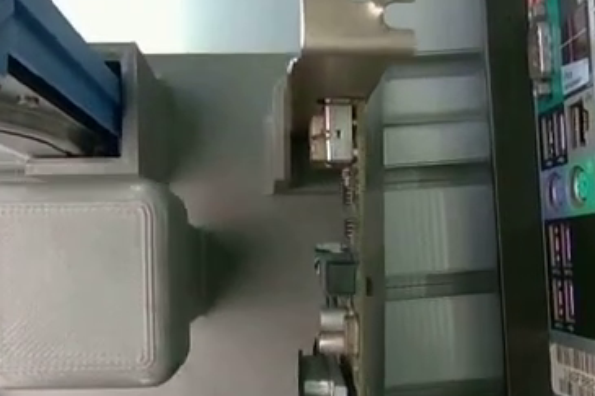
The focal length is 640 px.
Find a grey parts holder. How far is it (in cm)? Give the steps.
Location: (85, 264)
Edges: (86, 178), (86, 387)
Apparent size = 387 - 178 = 209 px
Real size ≈ 2.9 cm
Distance from the camera = focal length * real size / apparent size = 640 * 2.9 / 209 = 8.9 cm
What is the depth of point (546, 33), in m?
0.201
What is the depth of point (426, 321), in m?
0.235
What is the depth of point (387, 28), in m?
0.107
